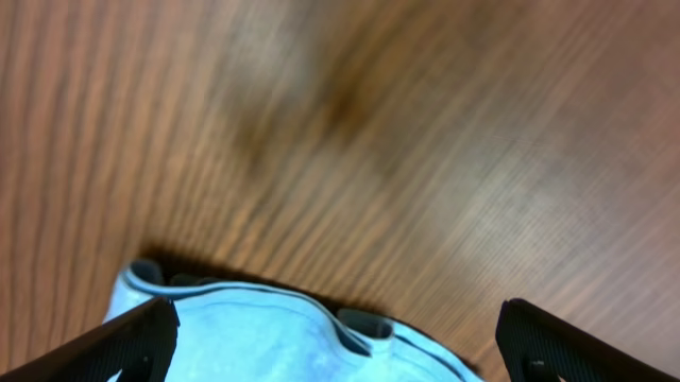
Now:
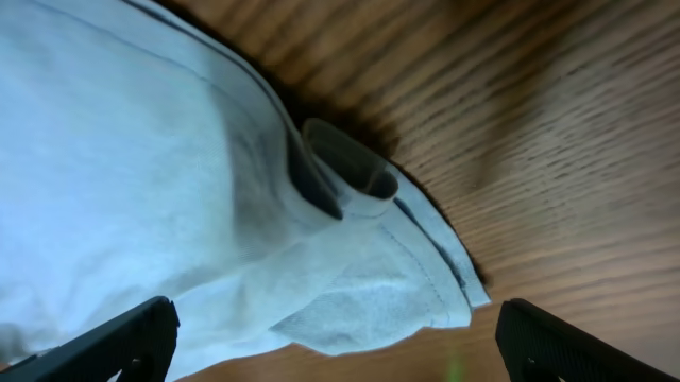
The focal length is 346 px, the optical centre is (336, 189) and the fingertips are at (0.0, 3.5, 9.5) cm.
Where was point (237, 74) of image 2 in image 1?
[301, 302]
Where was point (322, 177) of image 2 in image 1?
[355, 338]
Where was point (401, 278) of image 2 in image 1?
out of view
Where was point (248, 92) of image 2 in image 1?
[307, 308]
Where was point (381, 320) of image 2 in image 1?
out of view
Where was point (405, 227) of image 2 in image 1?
[408, 350]
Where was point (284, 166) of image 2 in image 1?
[336, 338]
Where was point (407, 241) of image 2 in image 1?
[413, 358]
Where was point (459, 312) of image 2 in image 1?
out of view
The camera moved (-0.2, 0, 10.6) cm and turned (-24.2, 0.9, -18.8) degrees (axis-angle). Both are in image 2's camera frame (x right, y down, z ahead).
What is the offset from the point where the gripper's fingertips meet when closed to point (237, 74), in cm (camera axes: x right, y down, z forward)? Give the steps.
Same point in image 1: (301, 302)
Lens distortion: small
Without the rotation = (301, 302) rotated by (24.2, -0.9, 18.8) degrees = (287, 137)
Disparity in y = 137 - 74 = 63 px
Pixels from centre = 137 - 189 = -52 px
Depth = (focal length * move down - pixels from centre * move ahead) / disparity = (346 * 0 - (-52) * 10.6) / 63 = (0 - (-551.2)) / 63 = 551.2 / 63 = 8.7 cm
Right of the camera = (x - centre x) * depth / focal length = (237 - 336) * 8.7 / 346 = -2.5 cm
Down from the camera = (y - centre y) * depth / focal length = (74 - 189) * 8.7 / 346 = -2.9 cm
From the fingertips = (right, down, depth) - fingertips = (-2.5, -2.9, 8.7) - (0.0, 3.5, 9.5) = (-2.5, -6.4, -0.8) cm
Between the fingers? no
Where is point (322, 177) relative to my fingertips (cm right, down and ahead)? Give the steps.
Same point in image 1: (355, 338)
Lens distortion: small
Without the rotation = (355, 338) rotated by (24.2, -0.9, 18.8) degrees = (326, 183)
Disparity in y = 183 - 177 = 6 px, too small to triangulate
Depth ~ 10.1 cm
Right of the camera = (x - centre x) * depth / focal length = (322 - 336) * 10.1 / 346 = -0.4 cm
Down from the camera = (y - centre y) * depth / focal length = (177 - 189) * 10.1 / 346 = -0.4 cm
From the fingertips = (right, down, depth) - fingertips = (-0.4, -0.4, 10.1) - (0.0, 3.5, 9.5) = (-0.4, -3.9, 0.6) cm
Between the fingers? no
